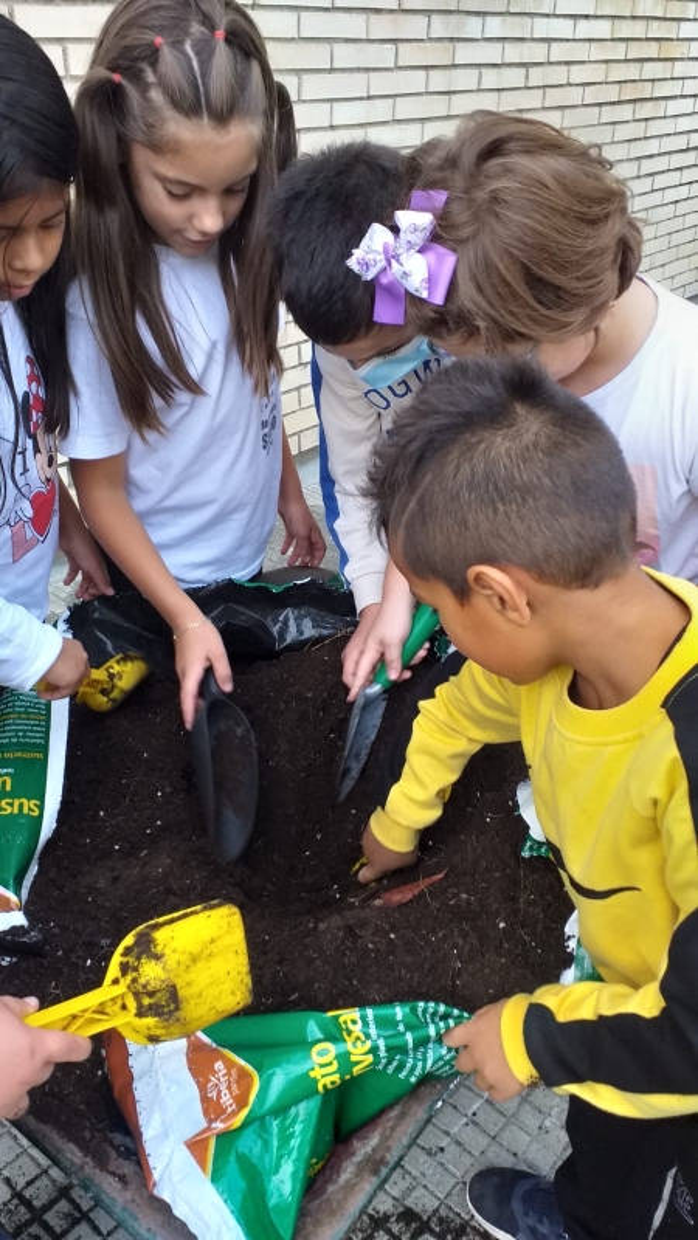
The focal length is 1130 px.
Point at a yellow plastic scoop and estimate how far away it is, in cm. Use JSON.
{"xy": [165, 980], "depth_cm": 92.9}
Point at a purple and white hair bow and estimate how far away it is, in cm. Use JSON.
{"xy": [405, 259], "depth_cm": 105.6}
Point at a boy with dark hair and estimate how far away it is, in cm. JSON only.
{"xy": [348, 347], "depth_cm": 118.7}
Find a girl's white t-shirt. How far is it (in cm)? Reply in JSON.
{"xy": [199, 439], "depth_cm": 141.0}
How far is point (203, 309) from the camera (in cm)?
134.4
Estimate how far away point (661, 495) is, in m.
1.24
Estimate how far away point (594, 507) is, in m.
0.87
